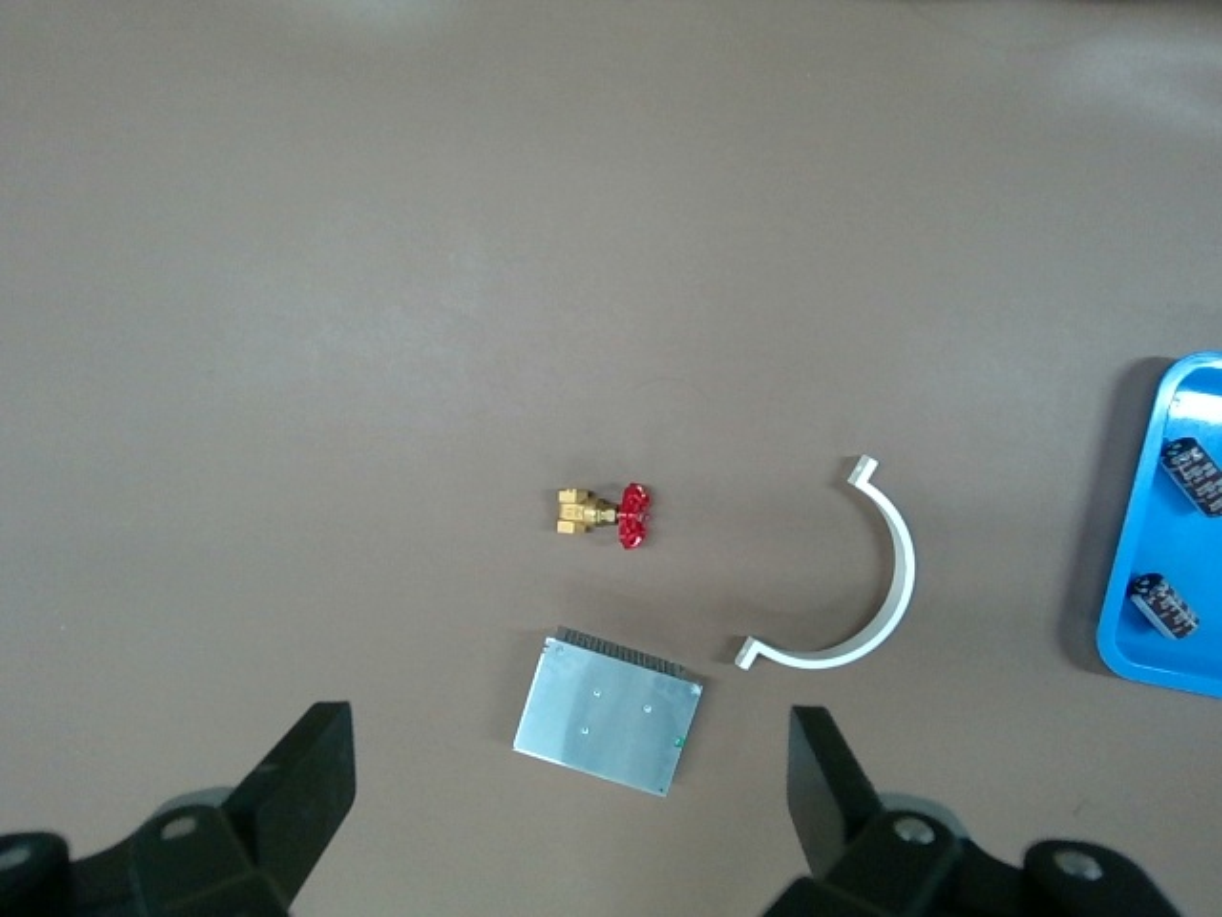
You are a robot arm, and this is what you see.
(1) The grey box located at (608, 711) stays put; if you carried the white curved clip there, would you move it right or left across the image?
(A) left (B) right
Solution: A
(2) Is the grey box located at (608, 711) less broad than 20 cm?
(A) Yes (B) No
Solution: A
